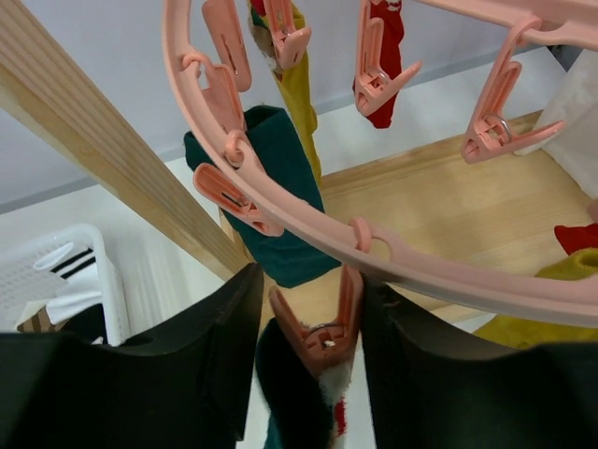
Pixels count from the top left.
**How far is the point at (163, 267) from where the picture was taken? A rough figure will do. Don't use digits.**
fifty-six centimetres

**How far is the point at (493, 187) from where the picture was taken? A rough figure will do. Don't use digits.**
fifty-three centimetres

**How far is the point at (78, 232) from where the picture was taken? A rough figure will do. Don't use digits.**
forty-eight centimetres

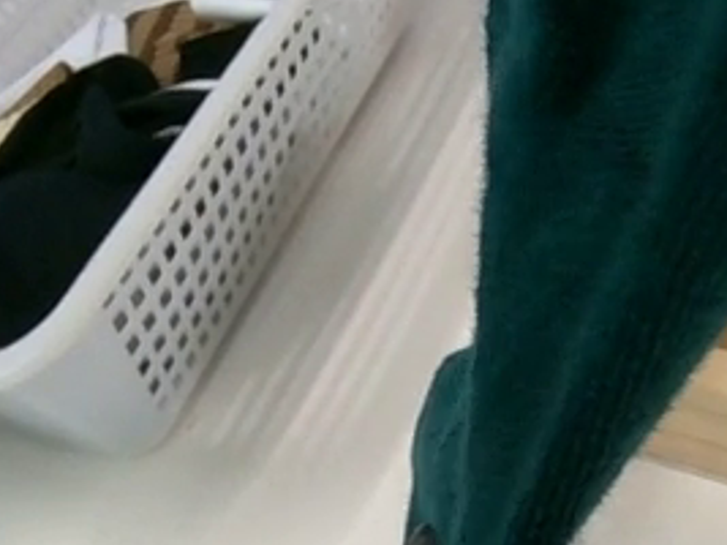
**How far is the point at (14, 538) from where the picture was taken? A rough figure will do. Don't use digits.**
forty-two centimetres

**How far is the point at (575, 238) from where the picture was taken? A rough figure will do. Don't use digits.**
nine centimetres

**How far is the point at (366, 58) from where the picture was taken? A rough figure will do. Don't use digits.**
fifty centimetres

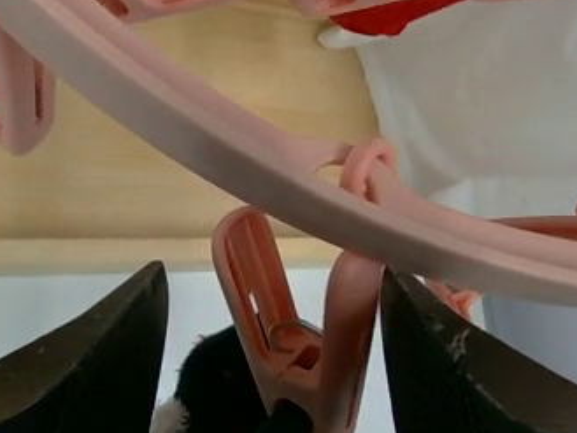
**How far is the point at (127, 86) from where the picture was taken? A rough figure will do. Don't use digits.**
nine centimetres

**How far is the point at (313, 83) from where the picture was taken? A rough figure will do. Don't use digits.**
sixty-one centimetres

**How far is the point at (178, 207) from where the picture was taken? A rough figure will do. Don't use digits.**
fifty-two centimetres

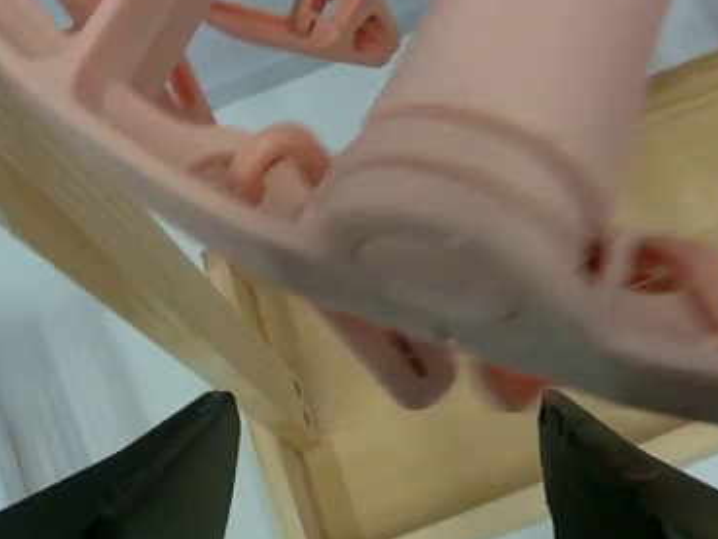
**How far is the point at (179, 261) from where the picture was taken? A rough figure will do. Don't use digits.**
thirty-one centimetres

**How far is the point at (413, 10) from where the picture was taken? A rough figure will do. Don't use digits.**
sixty-four centimetres

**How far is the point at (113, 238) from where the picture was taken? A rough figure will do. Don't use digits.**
twenty-four centimetres

